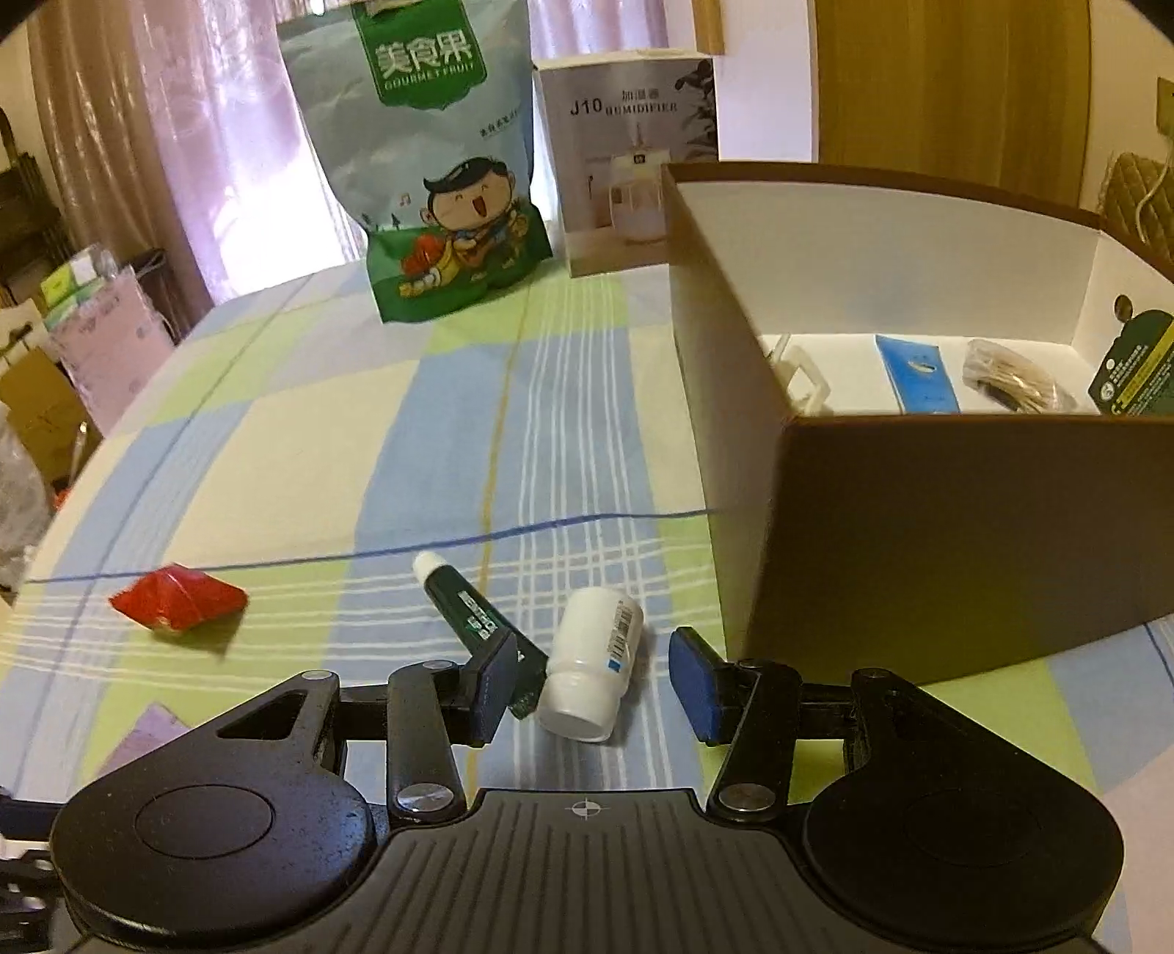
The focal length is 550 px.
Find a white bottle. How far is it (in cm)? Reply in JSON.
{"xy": [596, 665], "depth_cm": 16.4}
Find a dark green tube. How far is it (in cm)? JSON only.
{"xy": [463, 606], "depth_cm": 20.1}
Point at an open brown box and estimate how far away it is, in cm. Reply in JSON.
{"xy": [954, 529], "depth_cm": 10.2}
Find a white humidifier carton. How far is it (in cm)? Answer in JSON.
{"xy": [624, 147], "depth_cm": 34.8}
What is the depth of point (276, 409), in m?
0.349
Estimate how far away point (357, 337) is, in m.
0.406
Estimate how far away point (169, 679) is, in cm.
19.9
